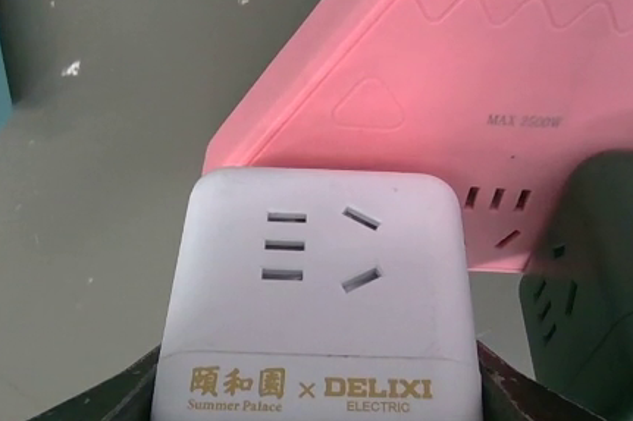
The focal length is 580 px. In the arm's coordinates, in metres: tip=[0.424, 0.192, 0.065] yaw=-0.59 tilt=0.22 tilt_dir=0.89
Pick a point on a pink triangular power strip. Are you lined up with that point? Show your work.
Pink triangular power strip: pixel (498, 41)
Spot straight below the gripper: (321, 333)
Offset right in the picture ~ 0.033 m
Offset up in the picture ~ 0.073 m
Picture right, in the arm's axes = (cos(yaw), sin(yaw)) = (cos(-0.59), sin(-0.59)) = (0.831, -0.556)
Picture up, in the arm's axes = (-sin(yaw), cos(yaw)) = (0.556, 0.831)
Move = offset right * picture right + offset up * picture up = 0.033 * (0.831, -0.556) + 0.073 * (0.556, 0.831) = (0.068, 0.042) m
New position = tip + move = (0.424, 0.192) + (0.068, 0.042) = (0.492, 0.234) m
Distance to move = sqrt(0.068**2 + 0.042**2) = 0.080 m
Lined up (within 0.02 m)? 0.080 >= 0.02, so no
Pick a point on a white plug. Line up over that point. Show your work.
White plug: pixel (317, 374)
Spot straight below the gripper: (321, 333)
Offset right in the picture ~ -0.001 m
Offset up in the picture ~ 0.033 m (measured parallel to the ground, though from here the point appears below the landing spot)
Picture right, in the arm's axes = (cos(yaw), sin(yaw)) = (cos(-0.59), sin(-0.59)) = (0.831, -0.556)
Picture up, in the arm's axes = (-sin(yaw), cos(yaw)) = (0.556, 0.831)
Move = offset right * picture right + offset up * picture up = -0.001 * (0.831, -0.556) + 0.033 * (0.556, 0.831) = (0.018, 0.028) m
New position = tip + move = (0.424, 0.192) + (0.018, 0.028) = (0.442, 0.220) m
Distance to move = sqrt(0.018**2 + 0.028**2) = 0.033 m
Lined up before moving (within 0.02 m)? 0.033 >= 0.02, so no
